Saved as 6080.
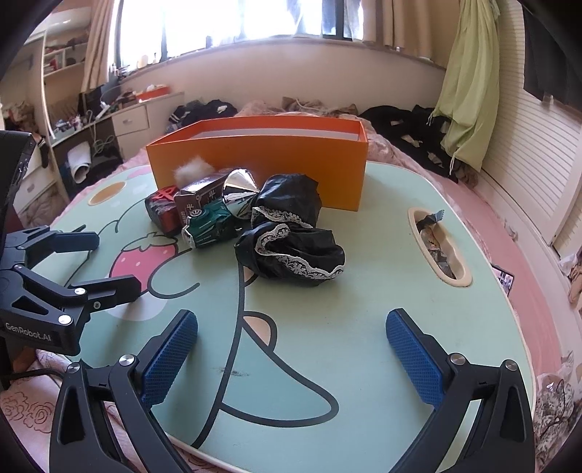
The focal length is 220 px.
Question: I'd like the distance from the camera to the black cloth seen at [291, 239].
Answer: roughly 12.8 cm

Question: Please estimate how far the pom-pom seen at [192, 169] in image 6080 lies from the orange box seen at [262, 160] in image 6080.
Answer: roughly 7.1 cm

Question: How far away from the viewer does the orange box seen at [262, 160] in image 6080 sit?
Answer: roughly 18.7 cm

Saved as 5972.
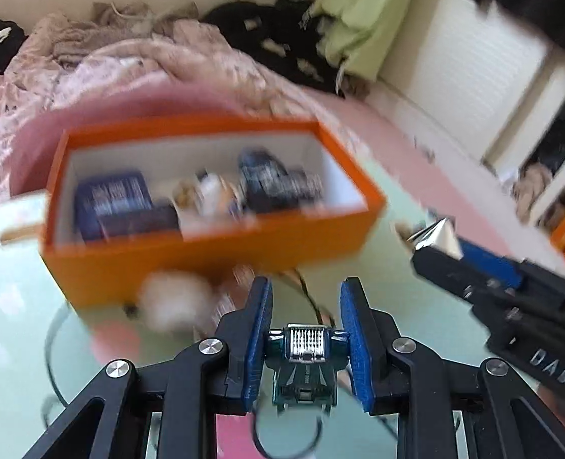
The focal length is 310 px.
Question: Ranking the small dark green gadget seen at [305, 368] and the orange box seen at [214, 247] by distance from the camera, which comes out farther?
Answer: the orange box

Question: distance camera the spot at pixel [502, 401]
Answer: roughly 5.1 cm

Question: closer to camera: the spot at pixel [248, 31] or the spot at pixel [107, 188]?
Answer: the spot at pixel [107, 188]

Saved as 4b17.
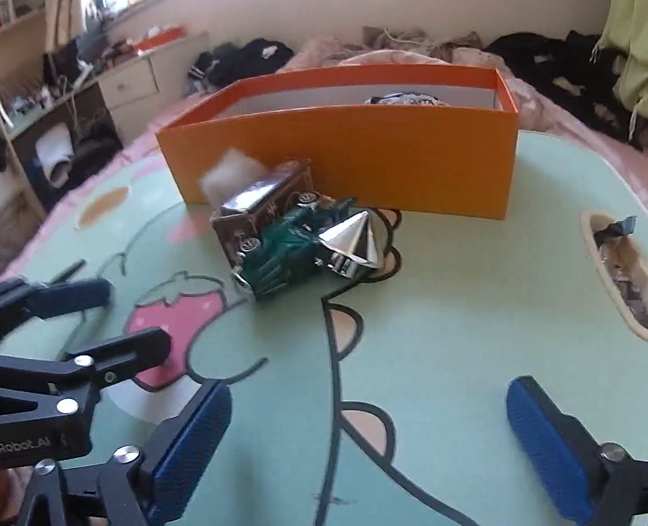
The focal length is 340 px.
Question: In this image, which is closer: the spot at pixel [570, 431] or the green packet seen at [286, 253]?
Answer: the spot at pixel [570, 431]

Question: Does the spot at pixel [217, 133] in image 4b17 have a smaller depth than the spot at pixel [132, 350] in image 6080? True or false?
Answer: false

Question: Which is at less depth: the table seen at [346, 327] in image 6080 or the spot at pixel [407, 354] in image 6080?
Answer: the spot at pixel [407, 354] in image 6080

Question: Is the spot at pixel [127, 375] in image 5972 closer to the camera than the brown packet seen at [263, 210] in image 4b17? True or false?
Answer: true

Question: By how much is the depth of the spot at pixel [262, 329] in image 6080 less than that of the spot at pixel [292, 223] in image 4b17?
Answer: 4.8 cm

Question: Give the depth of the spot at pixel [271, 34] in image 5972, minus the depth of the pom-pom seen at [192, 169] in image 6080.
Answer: 104.3 cm

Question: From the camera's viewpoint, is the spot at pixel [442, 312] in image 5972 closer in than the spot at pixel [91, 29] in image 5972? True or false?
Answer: true

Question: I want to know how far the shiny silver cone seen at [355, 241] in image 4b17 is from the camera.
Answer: roughly 16.0 cm

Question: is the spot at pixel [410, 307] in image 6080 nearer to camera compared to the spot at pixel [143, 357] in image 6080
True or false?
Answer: false

